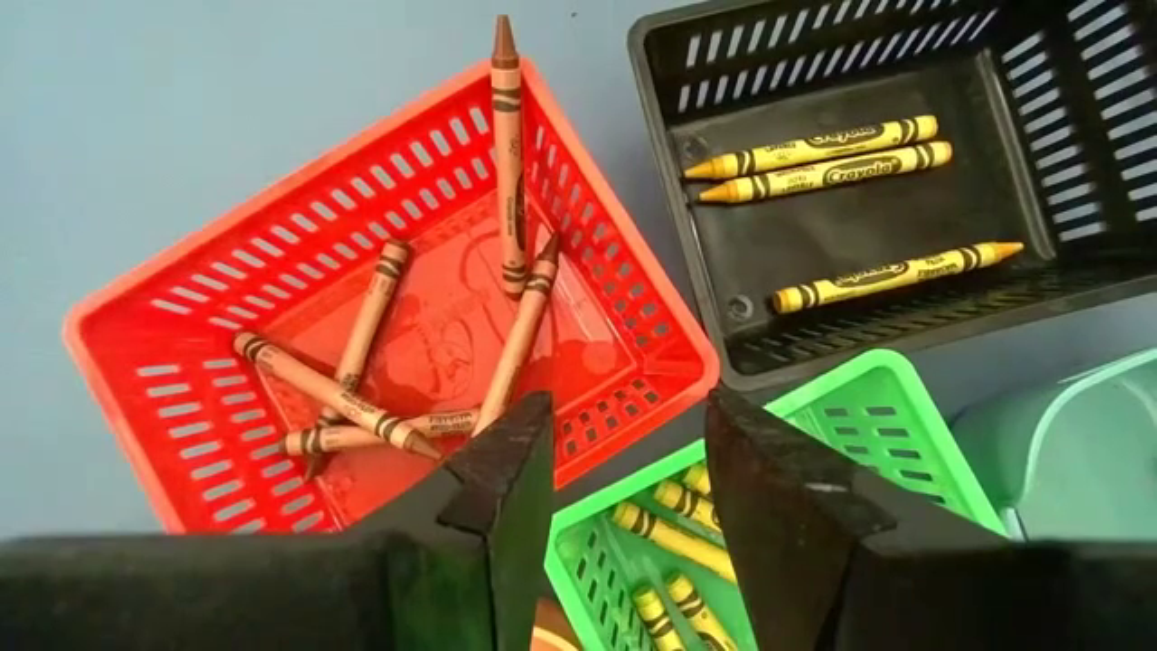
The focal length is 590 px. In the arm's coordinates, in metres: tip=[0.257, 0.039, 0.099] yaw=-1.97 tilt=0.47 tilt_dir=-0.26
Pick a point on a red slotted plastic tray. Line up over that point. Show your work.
Red slotted plastic tray: at (165, 387)
Spot straight below the gripper: (624, 409)
Gap right in the picture ≈ -0.139 m
Gap up in the picture ≈ 0.004 m
Picture right, in the arm's axes = (cos(yaw), sin(yaw)) = (cos(-1.97), sin(-1.97)) = (-0.389, -0.921)
Picture up, in the arm's axes = (-sin(yaw), cos(yaw)) = (0.921, -0.389)
Move = gap right × picture right + gap up × picture up = -0.139 × (-0.389, -0.921) + 0.004 × (0.921, -0.389) = (0.058, 0.126) m
Goal = tip + move = (0.257, 0.039) + (0.058, 0.126) = (0.315, 0.165) m
Distance to move = √(0.058² + 0.126²) = 0.139 m
Lined up already (within 0.02 m)? 0.139 ≥ 0.02, so no
